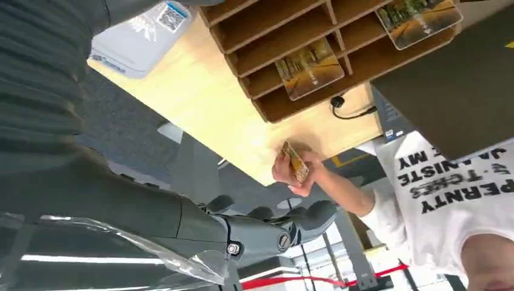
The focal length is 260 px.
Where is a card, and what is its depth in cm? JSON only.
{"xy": [309, 69], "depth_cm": 25.3}
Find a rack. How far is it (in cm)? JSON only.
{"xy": [261, 28], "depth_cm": 23.5}
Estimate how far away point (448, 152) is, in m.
0.259
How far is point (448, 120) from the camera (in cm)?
29.1
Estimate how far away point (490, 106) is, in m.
0.274
